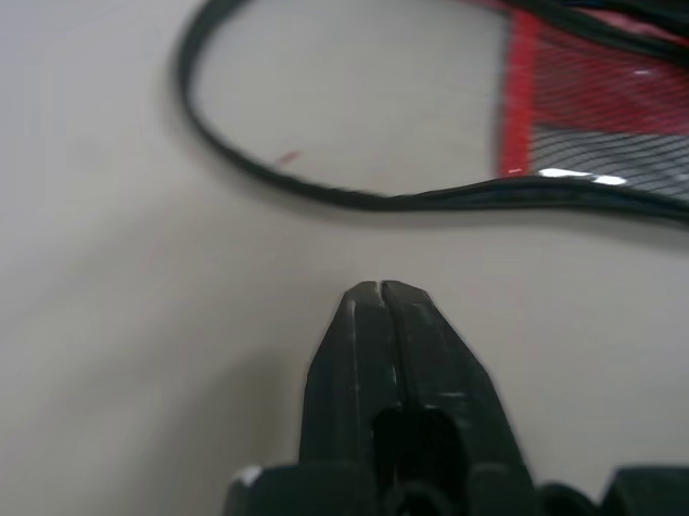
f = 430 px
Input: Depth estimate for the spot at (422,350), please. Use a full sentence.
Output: The range from the camera to the spot at (422,350) is 2.7 in.
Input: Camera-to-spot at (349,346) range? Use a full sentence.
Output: The image puts the spot at (349,346) at a depth of 2.7 in.
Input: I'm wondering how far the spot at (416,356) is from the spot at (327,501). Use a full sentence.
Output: The straight-line distance between the spot at (327,501) and the spot at (416,356) is 1.0 in.
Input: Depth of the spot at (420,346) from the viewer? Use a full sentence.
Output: The distance from the camera to the spot at (420,346) is 2.7 in.
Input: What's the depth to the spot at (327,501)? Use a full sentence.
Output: The range from the camera to the spot at (327,501) is 2.0 in.
